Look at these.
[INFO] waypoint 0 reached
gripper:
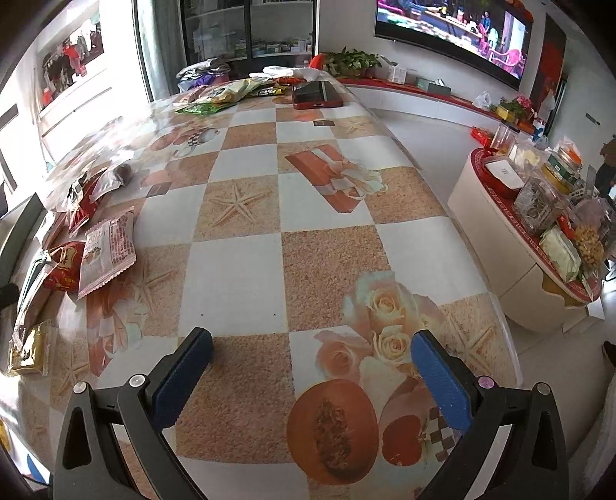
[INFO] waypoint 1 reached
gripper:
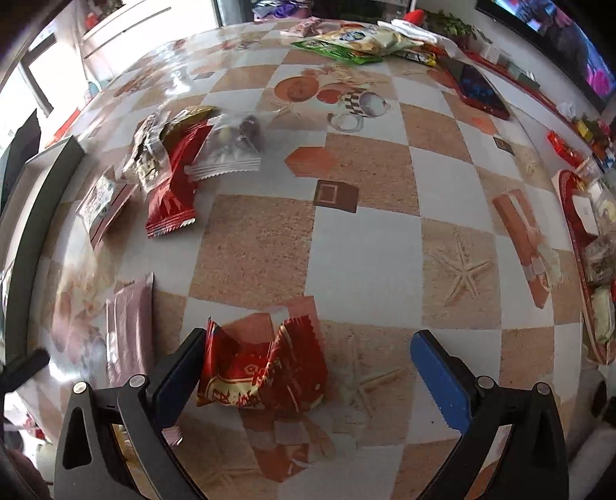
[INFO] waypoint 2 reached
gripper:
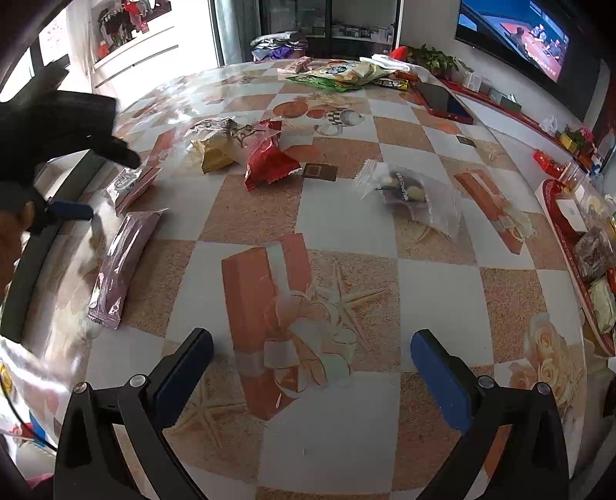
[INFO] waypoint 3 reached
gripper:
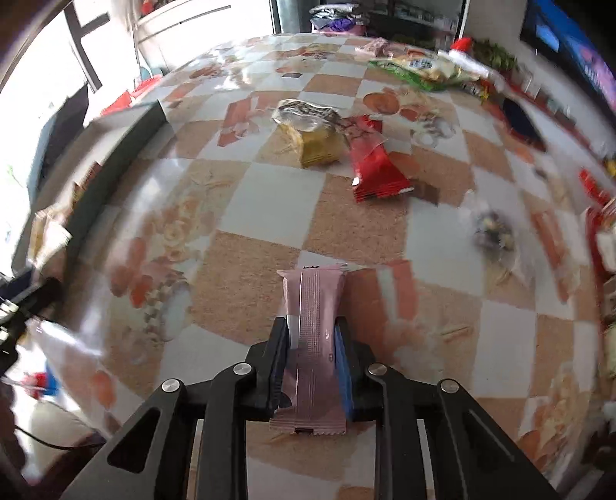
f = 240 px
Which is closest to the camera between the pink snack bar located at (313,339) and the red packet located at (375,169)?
the pink snack bar
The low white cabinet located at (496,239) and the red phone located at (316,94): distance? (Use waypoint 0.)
62 cm
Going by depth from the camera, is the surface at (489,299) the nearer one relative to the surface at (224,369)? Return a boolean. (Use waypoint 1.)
false
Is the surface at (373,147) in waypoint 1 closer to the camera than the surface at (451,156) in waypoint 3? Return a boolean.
true
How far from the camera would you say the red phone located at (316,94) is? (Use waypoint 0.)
31 cm
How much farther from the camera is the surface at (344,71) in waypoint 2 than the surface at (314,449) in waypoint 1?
20 cm
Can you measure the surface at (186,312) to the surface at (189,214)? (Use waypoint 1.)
6 cm
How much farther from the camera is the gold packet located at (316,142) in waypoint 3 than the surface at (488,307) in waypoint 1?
5 cm
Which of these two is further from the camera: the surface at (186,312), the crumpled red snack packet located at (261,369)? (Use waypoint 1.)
the surface at (186,312)
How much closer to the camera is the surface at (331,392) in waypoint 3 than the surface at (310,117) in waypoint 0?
17 cm
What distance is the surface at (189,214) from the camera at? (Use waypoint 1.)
12 cm
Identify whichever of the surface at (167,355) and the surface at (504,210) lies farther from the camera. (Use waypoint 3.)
the surface at (504,210)
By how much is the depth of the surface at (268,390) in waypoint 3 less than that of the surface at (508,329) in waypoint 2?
4 cm
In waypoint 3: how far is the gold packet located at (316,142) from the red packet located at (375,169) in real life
5 cm
